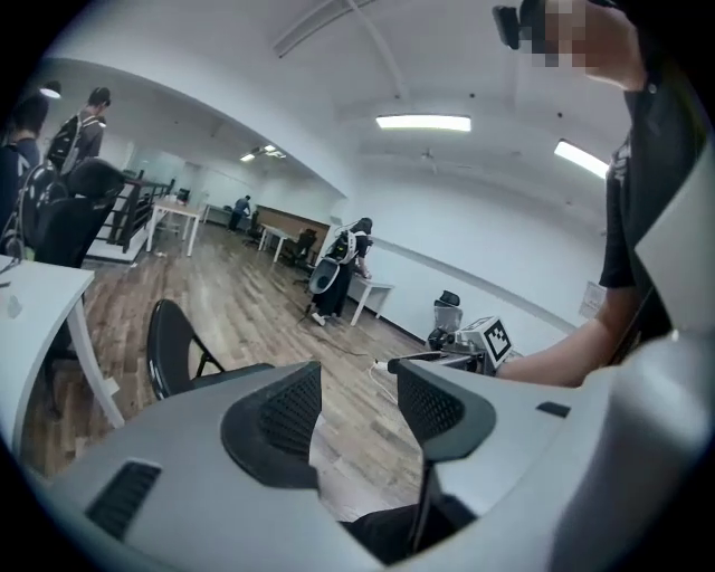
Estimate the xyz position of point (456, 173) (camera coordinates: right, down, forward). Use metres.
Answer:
(1.804, -1.962, 2.518)

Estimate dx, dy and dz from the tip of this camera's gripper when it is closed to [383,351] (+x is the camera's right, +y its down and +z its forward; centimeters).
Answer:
(34.5, 91.3, 206.6)

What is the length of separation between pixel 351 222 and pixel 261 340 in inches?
122.42

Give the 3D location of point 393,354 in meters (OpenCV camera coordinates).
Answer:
(0.496, 1.024, 2.180)

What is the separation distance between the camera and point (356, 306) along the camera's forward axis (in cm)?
355.0

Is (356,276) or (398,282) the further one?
(398,282)

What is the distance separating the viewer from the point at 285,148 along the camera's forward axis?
84.28 inches

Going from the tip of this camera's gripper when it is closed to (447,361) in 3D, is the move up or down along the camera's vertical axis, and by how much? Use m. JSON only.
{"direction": "down", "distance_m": 0.067}

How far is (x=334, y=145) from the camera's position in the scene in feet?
9.087

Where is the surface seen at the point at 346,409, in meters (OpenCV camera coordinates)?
(-0.083, 0.980, 1.092)

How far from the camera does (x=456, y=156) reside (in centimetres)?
225.4

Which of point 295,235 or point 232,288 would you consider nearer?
point 232,288

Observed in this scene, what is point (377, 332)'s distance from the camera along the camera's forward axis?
269.1 centimetres

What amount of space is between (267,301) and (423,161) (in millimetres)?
3585

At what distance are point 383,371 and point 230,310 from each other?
1.833 meters

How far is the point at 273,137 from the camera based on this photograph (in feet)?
6.286

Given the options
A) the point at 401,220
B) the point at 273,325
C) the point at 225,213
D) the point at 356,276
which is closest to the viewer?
the point at 273,325

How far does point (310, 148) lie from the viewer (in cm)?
244.6

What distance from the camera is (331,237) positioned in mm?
3979

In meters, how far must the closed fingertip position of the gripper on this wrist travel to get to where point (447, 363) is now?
0.177

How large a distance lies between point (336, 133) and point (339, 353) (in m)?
3.802

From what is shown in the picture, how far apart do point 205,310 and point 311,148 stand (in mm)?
2964

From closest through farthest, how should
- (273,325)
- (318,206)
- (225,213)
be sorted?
(273,325) < (318,206) < (225,213)

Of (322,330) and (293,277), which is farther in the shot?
(293,277)

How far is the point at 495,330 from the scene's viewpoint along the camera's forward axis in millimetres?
223

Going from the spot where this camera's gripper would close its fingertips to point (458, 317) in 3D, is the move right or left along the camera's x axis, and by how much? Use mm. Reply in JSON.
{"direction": "right", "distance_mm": 1483}

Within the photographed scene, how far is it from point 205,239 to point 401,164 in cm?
499.9
